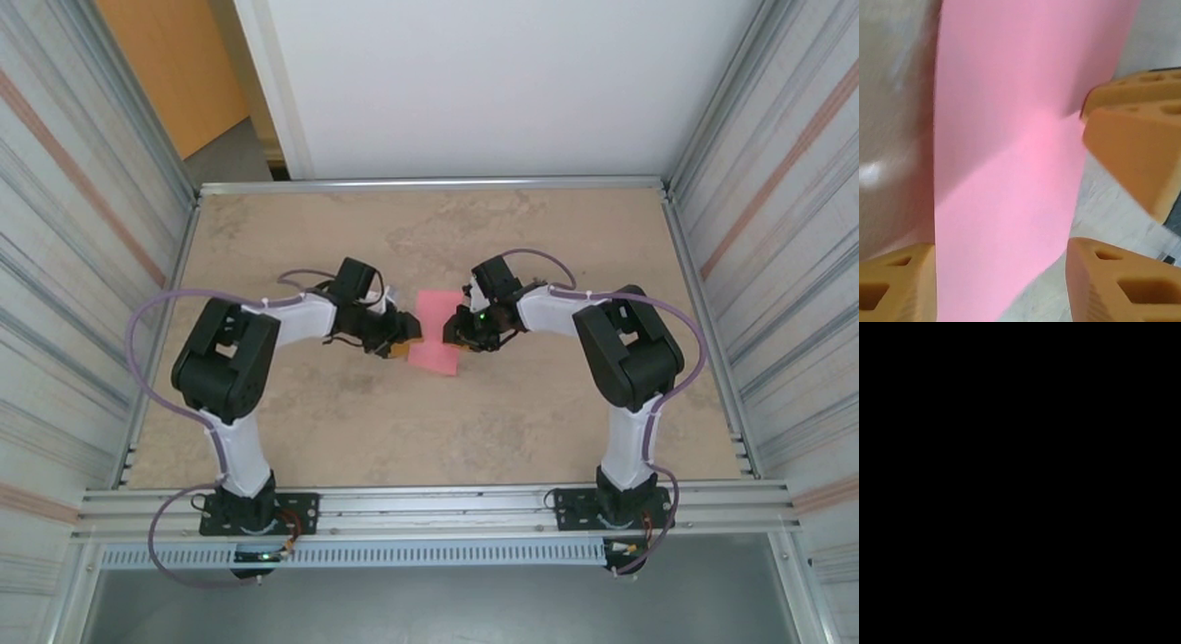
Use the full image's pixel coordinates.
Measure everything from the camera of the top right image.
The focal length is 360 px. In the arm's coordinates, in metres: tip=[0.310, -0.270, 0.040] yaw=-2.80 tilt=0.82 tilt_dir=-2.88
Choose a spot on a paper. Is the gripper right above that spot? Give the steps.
Paper: at (1028, 88)
Spot straight below the gripper: (942, 209)
Error right in the picture ~ 0.038 m
Error up in the picture ~ 0.028 m
Picture right, in the arm's axes = (cos(yaw), sin(yaw)) = (cos(-2.80), sin(-2.80)) = (-0.942, -0.335)
Picture up, in the arm's axes = (-sin(yaw), cos(yaw)) = (0.335, -0.942)
Move = error right * picture right + error up * picture up = 0.038 * (-0.942, -0.335) + 0.028 * (0.335, -0.942) = (-0.026, -0.039) m
Target = tip + move = (0.310, -0.270) + (-0.026, -0.039) = (0.284, -0.309) m
Distance to move = sqrt((-0.026)**2 + (-0.039)**2) = 0.047 m
Lined up (within 0.02 m)? 0.047 >= 0.02, so no
